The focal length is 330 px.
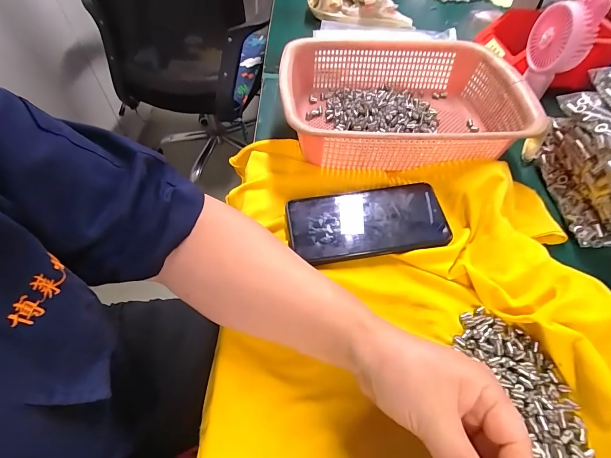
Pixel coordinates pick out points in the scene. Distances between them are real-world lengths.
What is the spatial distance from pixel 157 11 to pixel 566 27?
1139mm

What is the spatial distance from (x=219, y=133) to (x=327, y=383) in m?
1.326

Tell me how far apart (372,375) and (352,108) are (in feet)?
1.152

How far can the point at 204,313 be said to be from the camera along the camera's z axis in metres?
0.272

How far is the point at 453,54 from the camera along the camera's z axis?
469 millimetres

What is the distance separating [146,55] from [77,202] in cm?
113.2

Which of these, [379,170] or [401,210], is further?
[379,170]

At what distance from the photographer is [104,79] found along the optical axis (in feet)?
3.909

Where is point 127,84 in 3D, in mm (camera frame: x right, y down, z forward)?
(-565, -459, 1052)

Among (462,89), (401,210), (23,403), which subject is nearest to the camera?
(23,403)

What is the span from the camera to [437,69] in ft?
1.602

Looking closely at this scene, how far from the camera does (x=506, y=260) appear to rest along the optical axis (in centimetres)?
31.2

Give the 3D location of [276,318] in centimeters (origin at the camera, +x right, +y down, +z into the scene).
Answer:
(-2.2, 6.7, 24.9)

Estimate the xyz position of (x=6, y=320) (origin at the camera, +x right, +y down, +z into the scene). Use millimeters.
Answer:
(-150, 46, 167)

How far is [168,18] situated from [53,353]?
47.57 inches

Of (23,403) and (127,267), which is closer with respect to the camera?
(23,403)

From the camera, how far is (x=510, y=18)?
1.823 feet

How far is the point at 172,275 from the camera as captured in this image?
0.271m

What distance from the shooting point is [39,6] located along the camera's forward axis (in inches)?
40.36

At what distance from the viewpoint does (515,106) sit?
1.319 feet

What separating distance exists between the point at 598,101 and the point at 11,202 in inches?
19.85

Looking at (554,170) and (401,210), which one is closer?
(401,210)

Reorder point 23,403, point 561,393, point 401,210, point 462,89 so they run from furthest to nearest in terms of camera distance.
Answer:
point 462,89 > point 401,210 > point 561,393 > point 23,403
